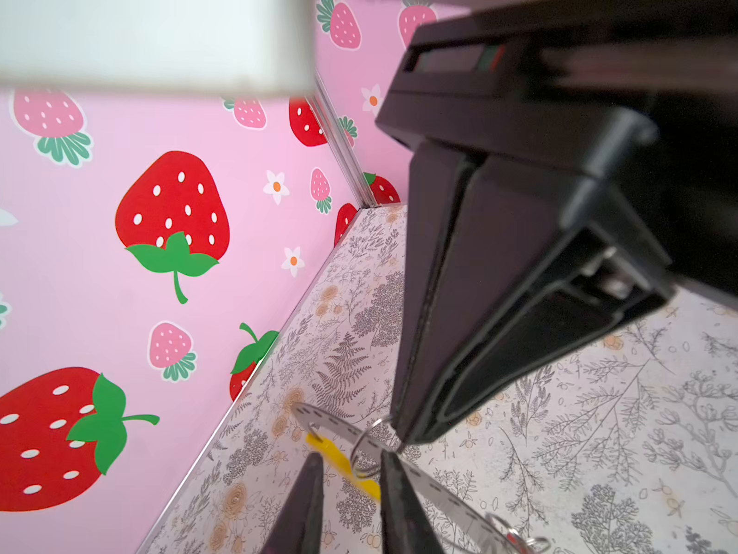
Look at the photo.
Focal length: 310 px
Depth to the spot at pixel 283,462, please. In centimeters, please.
42.8cm
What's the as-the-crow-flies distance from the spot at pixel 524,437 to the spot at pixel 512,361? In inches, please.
11.9in
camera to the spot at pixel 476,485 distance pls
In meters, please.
0.322m
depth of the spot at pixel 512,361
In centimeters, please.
9.4cm
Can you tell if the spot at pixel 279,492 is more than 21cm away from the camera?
Yep
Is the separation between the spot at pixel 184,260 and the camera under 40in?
Yep
